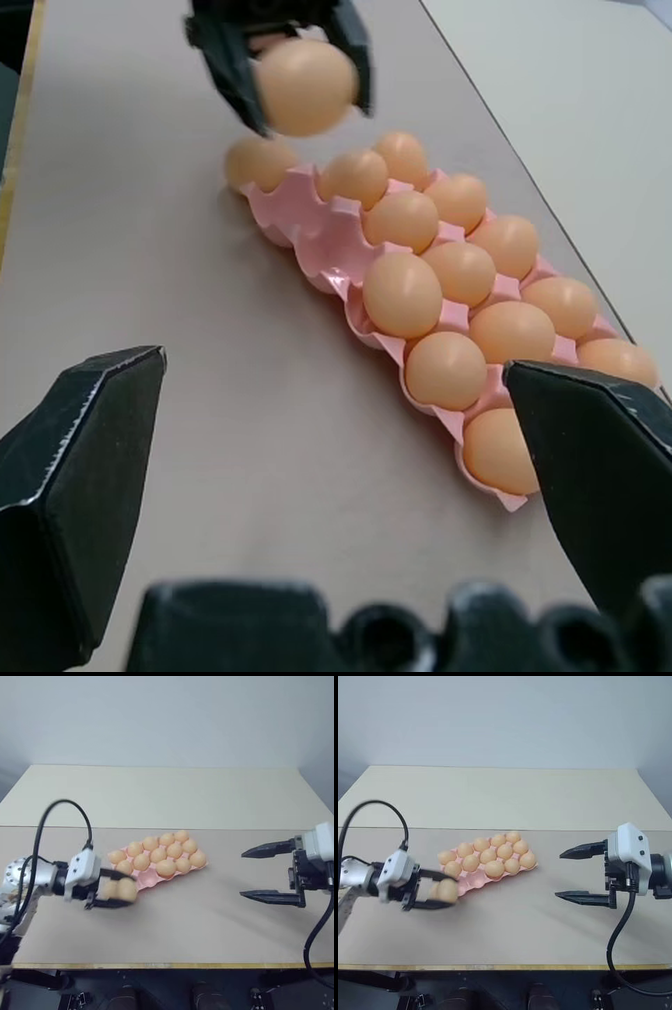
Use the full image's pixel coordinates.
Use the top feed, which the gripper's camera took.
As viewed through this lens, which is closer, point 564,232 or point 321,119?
point 321,119

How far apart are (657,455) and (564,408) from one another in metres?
0.019

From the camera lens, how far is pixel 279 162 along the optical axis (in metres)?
0.339

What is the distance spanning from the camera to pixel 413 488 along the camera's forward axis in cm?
26.4

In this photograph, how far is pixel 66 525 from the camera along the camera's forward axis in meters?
0.059

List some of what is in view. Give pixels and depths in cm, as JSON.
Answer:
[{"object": "pink carton", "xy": [321, 252], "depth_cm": 32.2}]

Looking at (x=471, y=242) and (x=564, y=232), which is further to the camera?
(x=564, y=232)

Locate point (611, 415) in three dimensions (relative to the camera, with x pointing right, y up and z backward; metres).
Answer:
(0.036, -0.010, -0.074)

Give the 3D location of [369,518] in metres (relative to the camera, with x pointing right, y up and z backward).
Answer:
(0.014, -0.081, -0.249)

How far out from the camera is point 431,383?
0.259 meters

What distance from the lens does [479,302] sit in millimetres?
307

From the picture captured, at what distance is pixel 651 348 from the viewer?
37.0 centimetres

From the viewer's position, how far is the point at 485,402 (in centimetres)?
27.1

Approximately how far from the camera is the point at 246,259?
325 mm

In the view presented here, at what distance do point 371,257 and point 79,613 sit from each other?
27.2 cm

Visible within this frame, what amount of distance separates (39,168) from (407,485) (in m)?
0.287

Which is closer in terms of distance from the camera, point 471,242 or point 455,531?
point 455,531

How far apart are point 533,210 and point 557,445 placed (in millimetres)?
375
